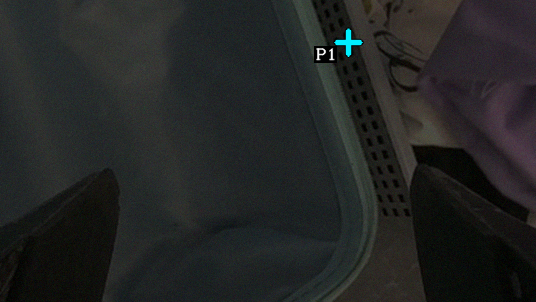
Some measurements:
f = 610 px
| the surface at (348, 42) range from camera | 40.6 cm |
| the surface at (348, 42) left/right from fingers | right 5.3 cm |
